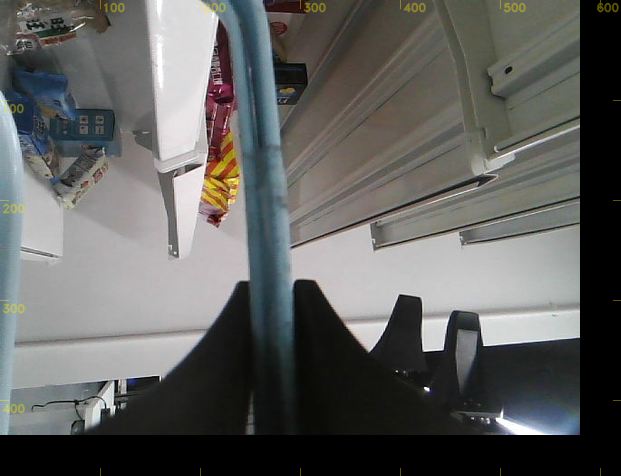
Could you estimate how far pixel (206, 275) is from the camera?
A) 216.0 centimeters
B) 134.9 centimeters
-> B)
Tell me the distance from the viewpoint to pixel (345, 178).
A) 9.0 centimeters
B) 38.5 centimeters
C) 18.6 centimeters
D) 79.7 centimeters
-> D)
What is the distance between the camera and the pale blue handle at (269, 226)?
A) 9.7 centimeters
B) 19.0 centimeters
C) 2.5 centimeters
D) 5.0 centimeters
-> A)
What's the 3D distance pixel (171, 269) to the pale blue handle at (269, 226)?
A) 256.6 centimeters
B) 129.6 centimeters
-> B)
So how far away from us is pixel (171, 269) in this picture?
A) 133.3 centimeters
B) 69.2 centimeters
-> A)
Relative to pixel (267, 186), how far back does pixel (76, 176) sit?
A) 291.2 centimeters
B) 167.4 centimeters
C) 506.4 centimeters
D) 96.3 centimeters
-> D)
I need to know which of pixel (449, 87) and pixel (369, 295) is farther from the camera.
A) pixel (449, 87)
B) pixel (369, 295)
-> B)
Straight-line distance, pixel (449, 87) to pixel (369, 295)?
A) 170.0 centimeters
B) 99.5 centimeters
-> B)
